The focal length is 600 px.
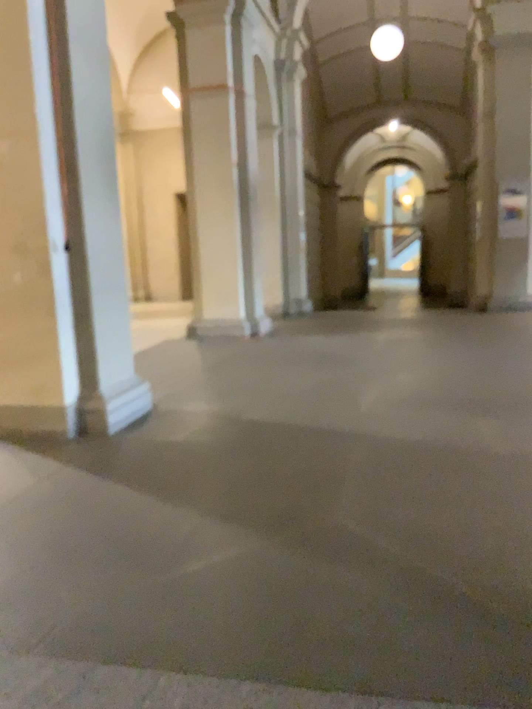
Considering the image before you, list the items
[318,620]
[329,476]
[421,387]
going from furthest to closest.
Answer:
[421,387]
[329,476]
[318,620]

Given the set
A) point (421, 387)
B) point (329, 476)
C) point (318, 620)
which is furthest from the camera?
point (421, 387)

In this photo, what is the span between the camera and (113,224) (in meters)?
4.14

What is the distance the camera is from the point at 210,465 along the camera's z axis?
3283 mm

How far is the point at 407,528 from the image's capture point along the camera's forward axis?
8.05 feet

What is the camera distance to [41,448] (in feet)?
12.2

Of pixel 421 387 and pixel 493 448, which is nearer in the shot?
pixel 493 448

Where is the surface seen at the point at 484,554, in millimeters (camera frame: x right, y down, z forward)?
(817, 770, 2236)

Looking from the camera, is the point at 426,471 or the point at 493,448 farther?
the point at 493,448

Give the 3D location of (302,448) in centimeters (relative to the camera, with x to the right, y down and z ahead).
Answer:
(21, 59, 348)

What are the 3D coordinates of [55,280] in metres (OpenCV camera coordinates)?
(-1.32, -0.42, 3.79)

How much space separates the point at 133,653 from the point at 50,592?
49 centimetres

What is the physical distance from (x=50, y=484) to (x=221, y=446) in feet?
3.24

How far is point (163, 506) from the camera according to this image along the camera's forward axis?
278 centimetres

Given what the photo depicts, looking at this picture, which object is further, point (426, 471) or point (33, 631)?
point (426, 471)

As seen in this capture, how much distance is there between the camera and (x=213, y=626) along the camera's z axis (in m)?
1.87

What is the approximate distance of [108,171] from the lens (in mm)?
4066

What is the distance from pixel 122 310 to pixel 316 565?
255 cm

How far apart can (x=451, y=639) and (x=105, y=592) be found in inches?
45.1

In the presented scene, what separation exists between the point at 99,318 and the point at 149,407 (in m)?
0.81

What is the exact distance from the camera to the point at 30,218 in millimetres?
3770

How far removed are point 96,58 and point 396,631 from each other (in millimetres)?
3753

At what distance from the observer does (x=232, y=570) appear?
2.19 metres
